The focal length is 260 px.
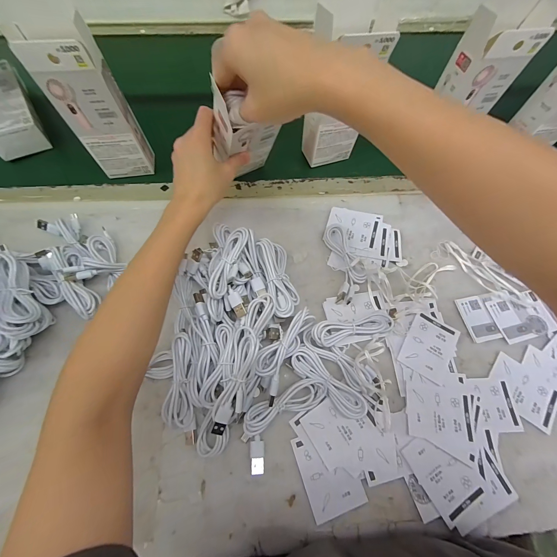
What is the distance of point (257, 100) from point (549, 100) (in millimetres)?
426

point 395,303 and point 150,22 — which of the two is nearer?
point 395,303

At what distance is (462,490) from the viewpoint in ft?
0.816

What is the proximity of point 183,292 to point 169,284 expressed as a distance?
0.182 ft

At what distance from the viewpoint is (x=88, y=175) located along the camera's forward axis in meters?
0.510

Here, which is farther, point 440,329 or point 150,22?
point 150,22

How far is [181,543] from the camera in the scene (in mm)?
232

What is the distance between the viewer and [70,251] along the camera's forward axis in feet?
1.042

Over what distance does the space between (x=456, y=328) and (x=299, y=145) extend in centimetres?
35.0

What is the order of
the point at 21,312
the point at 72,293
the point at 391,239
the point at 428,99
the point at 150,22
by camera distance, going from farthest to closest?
the point at 150,22, the point at 391,239, the point at 72,293, the point at 21,312, the point at 428,99

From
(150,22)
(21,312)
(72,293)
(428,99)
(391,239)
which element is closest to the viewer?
(428,99)

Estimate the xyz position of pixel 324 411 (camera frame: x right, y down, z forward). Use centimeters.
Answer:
(4.9, 14.1, 27.5)

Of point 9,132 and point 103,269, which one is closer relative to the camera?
point 103,269

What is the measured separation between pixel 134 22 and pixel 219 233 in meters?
0.588

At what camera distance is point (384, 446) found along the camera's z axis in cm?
26.1

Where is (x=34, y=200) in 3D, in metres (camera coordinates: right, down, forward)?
(-0.354, -0.113, 0.375)

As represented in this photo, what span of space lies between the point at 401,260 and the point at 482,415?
19.3cm

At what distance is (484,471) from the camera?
0.257 meters

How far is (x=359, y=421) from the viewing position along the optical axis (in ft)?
0.889

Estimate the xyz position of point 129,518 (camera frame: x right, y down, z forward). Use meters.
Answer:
(-0.094, 0.151, 0.163)

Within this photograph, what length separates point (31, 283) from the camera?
30.3 cm

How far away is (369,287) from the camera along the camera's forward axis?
1.059ft

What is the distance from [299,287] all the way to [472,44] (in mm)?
337
